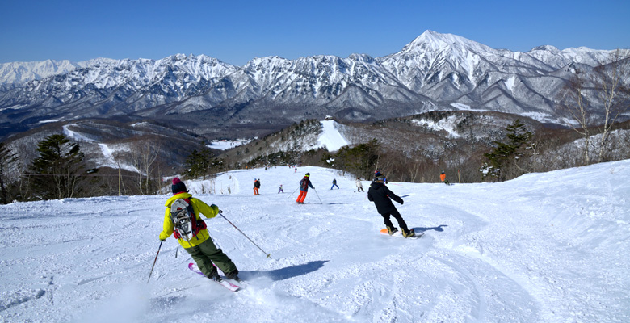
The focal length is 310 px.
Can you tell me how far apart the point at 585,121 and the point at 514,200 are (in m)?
13.3

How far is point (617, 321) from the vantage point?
3541 millimetres

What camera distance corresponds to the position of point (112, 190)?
26766 mm

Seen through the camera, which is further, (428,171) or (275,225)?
(428,171)

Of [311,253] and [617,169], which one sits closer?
[311,253]

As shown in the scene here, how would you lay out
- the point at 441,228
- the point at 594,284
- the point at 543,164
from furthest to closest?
the point at 543,164
the point at 441,228
the point at 594,284

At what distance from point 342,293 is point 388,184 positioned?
18941mm

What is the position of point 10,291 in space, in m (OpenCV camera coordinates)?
(-4.22, 1.80, 4.31)

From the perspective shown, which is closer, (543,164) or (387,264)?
(387,264)

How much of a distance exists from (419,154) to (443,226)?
246 ft

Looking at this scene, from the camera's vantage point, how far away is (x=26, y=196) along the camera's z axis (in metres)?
22.8

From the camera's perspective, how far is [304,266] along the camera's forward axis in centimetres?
558

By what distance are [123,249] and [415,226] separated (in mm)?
7026

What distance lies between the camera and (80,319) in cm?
376

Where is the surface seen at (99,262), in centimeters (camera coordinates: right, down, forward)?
(-393, 184, 569)

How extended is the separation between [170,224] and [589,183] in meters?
11.3

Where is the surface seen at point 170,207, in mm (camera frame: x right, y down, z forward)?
(-2160, 692, 4637)

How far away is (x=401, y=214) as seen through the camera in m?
10.2

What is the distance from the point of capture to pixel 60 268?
5.25m

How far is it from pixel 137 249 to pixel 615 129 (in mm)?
35998

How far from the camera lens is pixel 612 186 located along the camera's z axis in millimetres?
8219

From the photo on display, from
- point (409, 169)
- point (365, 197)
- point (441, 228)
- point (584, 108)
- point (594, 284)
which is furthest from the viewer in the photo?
point (409, 169)

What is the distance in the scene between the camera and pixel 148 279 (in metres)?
4.88
